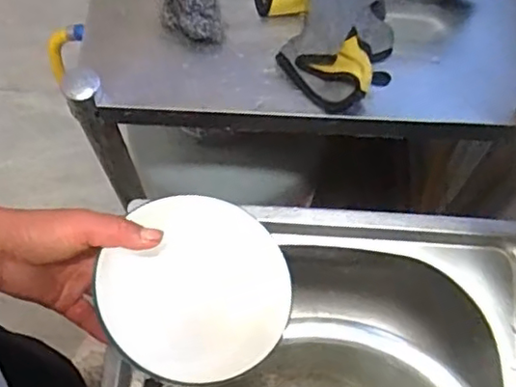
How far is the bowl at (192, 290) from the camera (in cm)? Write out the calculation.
Edge pixels: (93, 290), (292, 290)
Actual span ≈ 14.8 cm
Span in the image = 292 - 93 = 199 px
Focal length ≈ 620 px
Distance from the camera = focal length × actual span / span in the image = 620 × 14.8 / 199 = 46.1 cm
